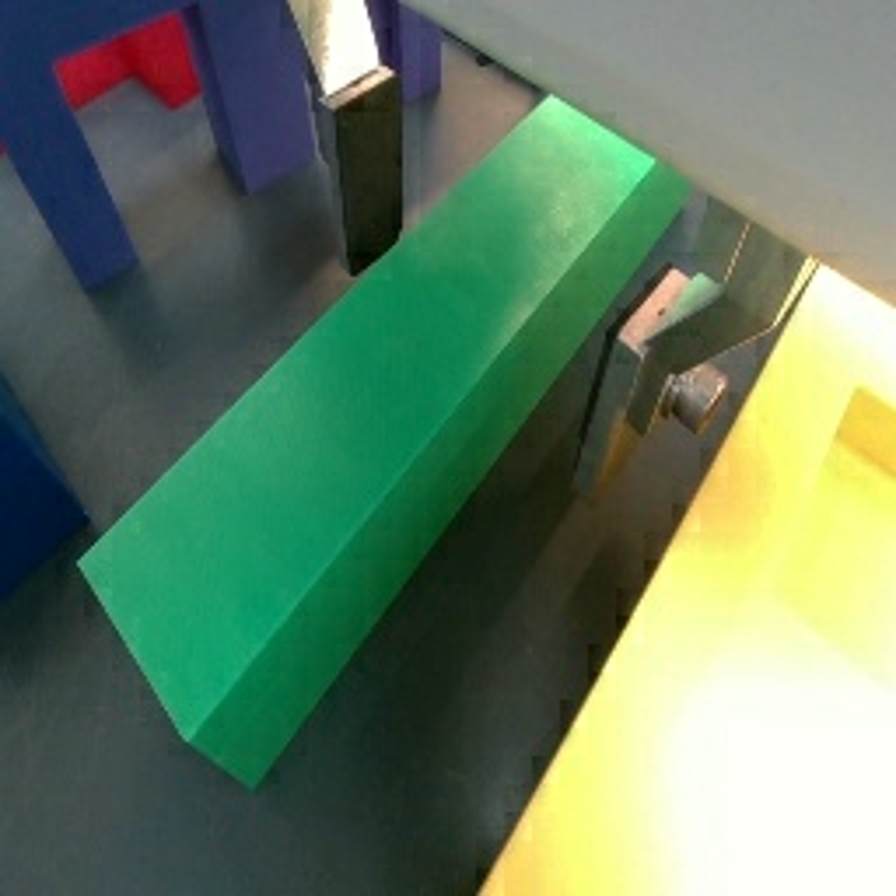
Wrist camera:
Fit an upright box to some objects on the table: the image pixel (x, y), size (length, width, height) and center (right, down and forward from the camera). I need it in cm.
1. green rectangular block: [250, 575]; [17.4, 4.0, 3.7]; [0.2, -1.7, 14.7] cm

